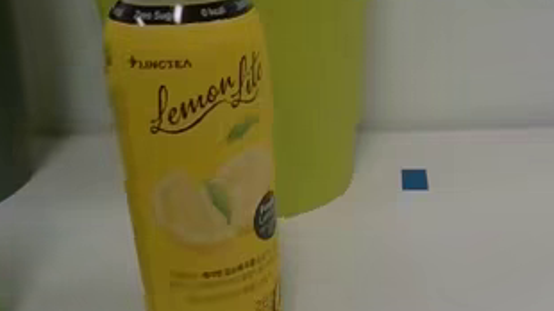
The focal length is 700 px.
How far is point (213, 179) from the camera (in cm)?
27.0
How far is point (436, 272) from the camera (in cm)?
40.5
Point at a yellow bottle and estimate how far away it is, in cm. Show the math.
Location: (204, 176)
Edge pixels: (119, 145), (273, 119)
Size in the image = √((273 - 119)² + (145 - 119)²) = 156 px
Real size ≈ 6.1 cm
Depth = focal length · real size / size in the image = 700 · 6.1 / 156 = 27.4 cm
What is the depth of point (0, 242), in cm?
45.3
